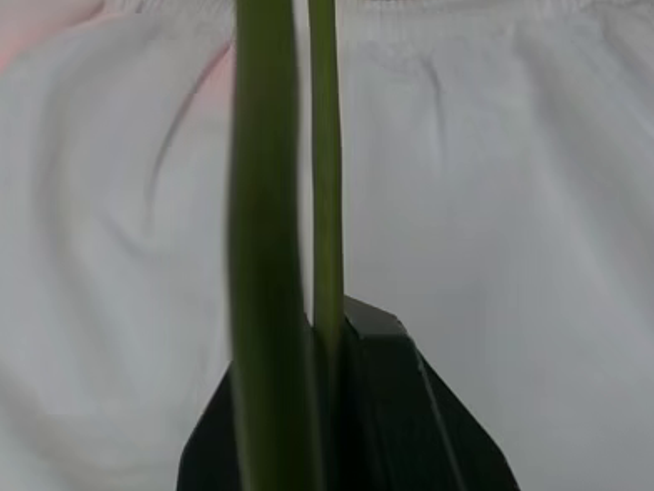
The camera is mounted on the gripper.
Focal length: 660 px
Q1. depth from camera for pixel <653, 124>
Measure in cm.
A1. The depth is 22.5 cm.

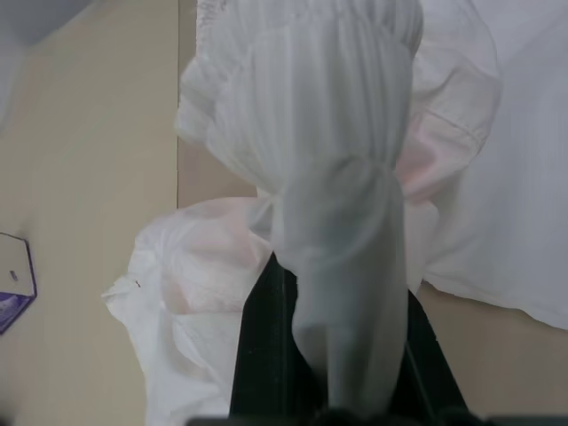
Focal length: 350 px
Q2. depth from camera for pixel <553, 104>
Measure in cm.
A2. The depth is 17.2 cm.

